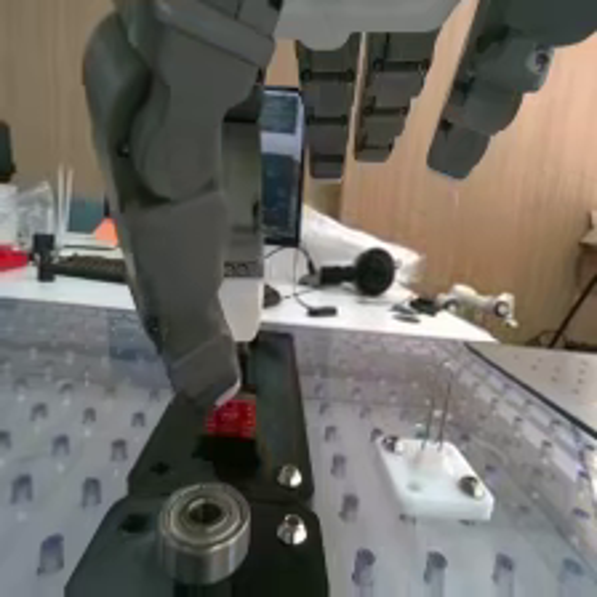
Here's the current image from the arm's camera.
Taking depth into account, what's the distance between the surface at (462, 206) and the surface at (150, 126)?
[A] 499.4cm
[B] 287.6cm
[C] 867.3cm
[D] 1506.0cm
B
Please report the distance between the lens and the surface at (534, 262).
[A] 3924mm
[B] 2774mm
B
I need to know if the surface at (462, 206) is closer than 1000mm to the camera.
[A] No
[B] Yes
A
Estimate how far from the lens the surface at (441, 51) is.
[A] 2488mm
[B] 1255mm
A
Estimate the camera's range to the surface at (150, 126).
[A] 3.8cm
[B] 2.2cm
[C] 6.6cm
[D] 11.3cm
C
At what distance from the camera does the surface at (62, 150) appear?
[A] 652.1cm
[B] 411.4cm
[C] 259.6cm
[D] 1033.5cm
C
